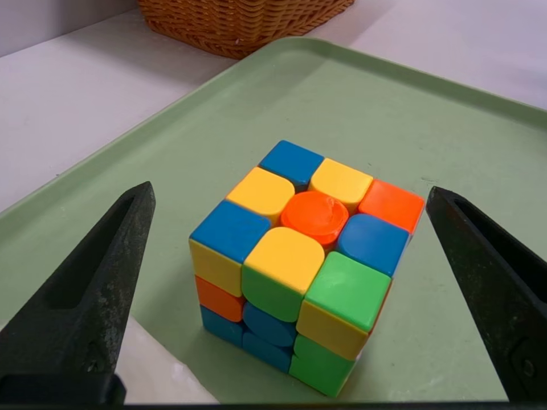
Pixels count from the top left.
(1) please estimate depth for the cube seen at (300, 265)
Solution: about 98 millimeters
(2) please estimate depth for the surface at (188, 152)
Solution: about 212 millimeters
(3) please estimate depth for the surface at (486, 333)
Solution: about 91 millimeters
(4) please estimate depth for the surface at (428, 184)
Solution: about 211 millimeters
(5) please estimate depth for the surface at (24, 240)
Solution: about 160 millimeters
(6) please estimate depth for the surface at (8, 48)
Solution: about 281 millimeters
